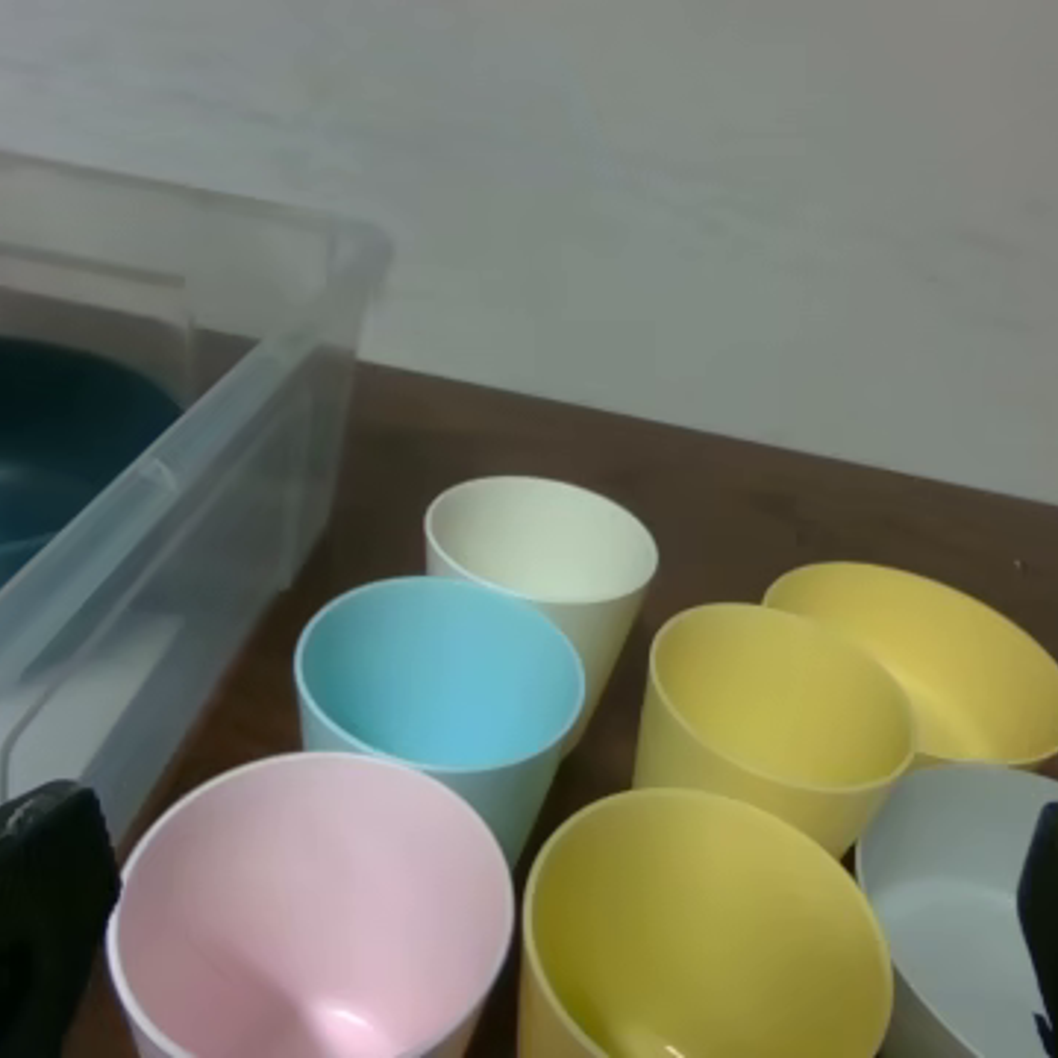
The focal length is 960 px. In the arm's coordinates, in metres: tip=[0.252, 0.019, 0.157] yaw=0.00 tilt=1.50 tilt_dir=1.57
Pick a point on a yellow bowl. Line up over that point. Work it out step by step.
Yellow bowl: pixel (774, 718)
Where the gripper would land: below the image
Offset right in the image ≈ 0.086 m
Offset up in the image ≈ 0.177 m
Image right, in the arm's axes = (cos(yaw), sin(yaw)) = (cos(0.00), sin(0.00)) = (1.000, 0.000)
Image up, in the arm's axes = (-sin(yaw), cos(yaw)) = (0.000, 1.000)
Move = offset right · image right + offset up · image up = 0.086 · (1.000, 0.000) + 0.177 · (0.000, 1.000) = (0.086, 0.177) m
Goal = tip + move = (0.252, 0.019) + (0.086, 0.177) = (0.338, 0.196) m
Distance to move = √(0.086² + 0.177²) = 0.197 m
Lined up to begin with (within 0.02 m)? 0.197 ≥ 0.02, so no
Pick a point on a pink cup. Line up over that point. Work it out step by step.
Pink cup: pixel (310, 927)
Where the gripper would land: below the image
Offset right in the image ≈ -0.045 m
Offset up in the image ≈ 0.093 m
Image right, in the arm's axes = (cos(yaw), sin(yaw)) = (cos(0.00), sin(0.00)) = (1.000, 0.000)
Image up, in the arm's axes = (-sin(yaw), cos(yaw)) = (0.000, 1.000)
Move = offset right · image right + offset up · image up = -0.045 · (1.000, 0.000) + 0.093 · (0.000, 1.000) = (-0.045, 0.093) m
Goal = tip + move = (0.252, 0.019) + (-0.045, 0.093) = (0.207, 0.112) m
Distance to move = √((-0.045)² + 0.093²) = 0.103 m
Lined up to begin with (within 0.02 m)? 0.103 ≥ 0.02, so no
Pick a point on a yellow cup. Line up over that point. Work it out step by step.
Yellow cup: pixel (700, 930)
Where the gripper would land: below the image
Offset right in the image ≈ 0.052 m
Offset up in the image ≈ 0.095 m
Image right, in the arm's axes = (cos(yaw), sin(yaw)) = (cos(0.00), sin(0.00)) = (1.000, 0.000)
Image up, in the arm's axes = (-sin(yaw), cos(yaw)) = (0.000, 1.000)
Move = offset right · image right + offset up · image up = 0.052 · (1.000, 0.000) + 0.095 · (0.000, 1.000) = (0.052, 0.095) m
Goal = tip + move = (0.252, 0.019) + (0.052, 0.095) = (0.304, 0.114) m
Distance to move = √(0.052² + 0.095²) = 0.108 m
Lined up to begin with (within 0.02 m)? 0.108 ≥ 0.02, so no
